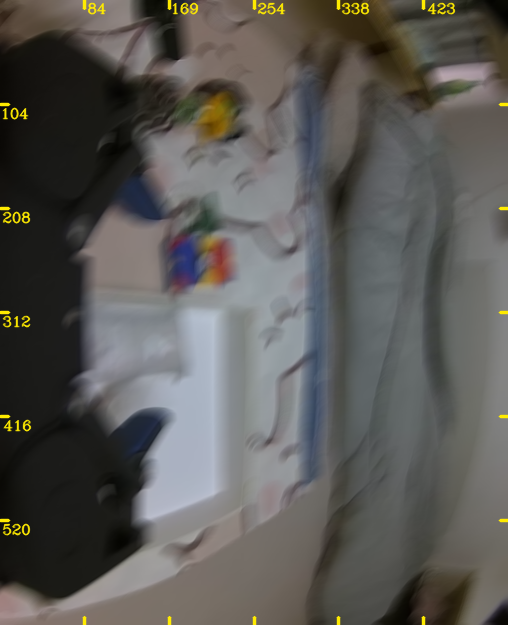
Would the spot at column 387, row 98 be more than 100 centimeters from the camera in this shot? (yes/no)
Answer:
No
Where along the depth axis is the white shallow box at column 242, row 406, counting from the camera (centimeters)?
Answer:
It's 35.5 centimeters away.
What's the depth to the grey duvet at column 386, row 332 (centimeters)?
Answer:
Maybe 60.8 centimeters.
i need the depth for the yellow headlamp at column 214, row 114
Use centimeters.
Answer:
Estimated at 33.5 centimeters.
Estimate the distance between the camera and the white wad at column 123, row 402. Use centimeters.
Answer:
I'd estimate 25.0 centimeters.
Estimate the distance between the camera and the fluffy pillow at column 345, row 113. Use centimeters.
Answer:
51.8 centimeters or so.
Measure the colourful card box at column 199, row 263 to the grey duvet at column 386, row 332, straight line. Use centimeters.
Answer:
About 48.3 centimeters.
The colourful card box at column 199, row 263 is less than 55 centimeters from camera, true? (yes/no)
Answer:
Yes
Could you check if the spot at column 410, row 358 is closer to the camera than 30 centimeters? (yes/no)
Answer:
No
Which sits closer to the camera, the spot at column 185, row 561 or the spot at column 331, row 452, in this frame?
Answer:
The spot at column 185, row 561 is nearer the lens.
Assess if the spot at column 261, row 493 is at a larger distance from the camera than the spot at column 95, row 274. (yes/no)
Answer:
Yes
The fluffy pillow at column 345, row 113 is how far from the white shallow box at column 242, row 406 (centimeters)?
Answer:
Estimated: 65.8 centimeters.
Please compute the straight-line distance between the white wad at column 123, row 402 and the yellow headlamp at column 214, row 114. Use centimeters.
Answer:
About 38.2 centimeters.
